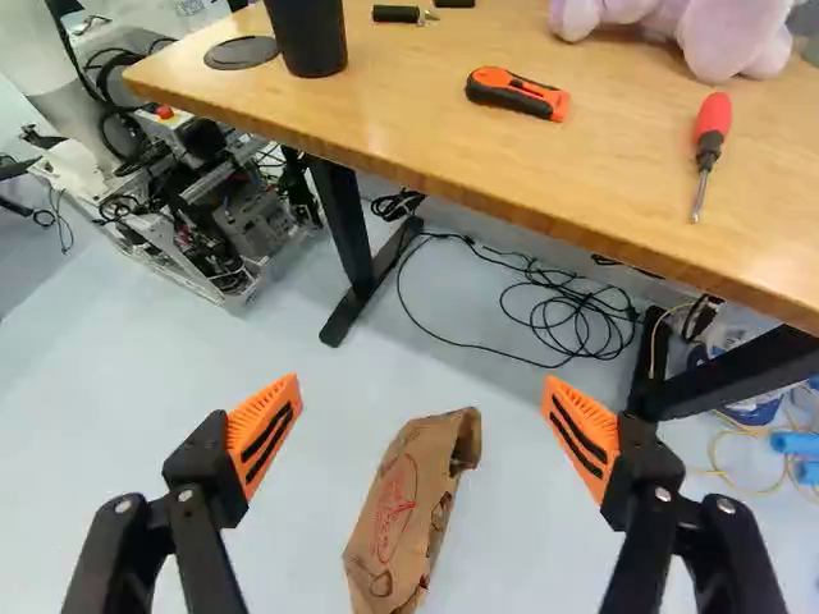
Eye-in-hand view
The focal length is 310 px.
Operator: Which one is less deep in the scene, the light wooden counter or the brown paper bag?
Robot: Looks like the light wooden counter.
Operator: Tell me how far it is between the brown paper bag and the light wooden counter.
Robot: My estimate is 0.598 metres.
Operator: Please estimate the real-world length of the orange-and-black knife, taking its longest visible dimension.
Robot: Estimated 0.103 metres.
